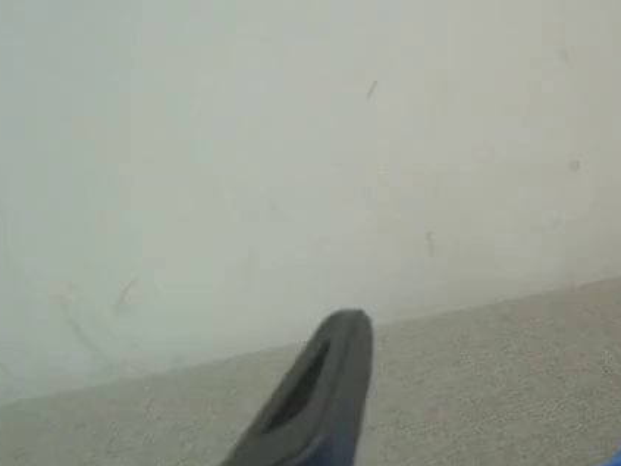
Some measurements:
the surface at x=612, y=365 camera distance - 353 millimetres.
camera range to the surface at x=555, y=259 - 587 millimetres.
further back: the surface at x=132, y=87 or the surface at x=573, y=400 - The surface at x=132, y=87.
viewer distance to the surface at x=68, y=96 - 527 millimetres.
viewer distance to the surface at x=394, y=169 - 551 millimetres.
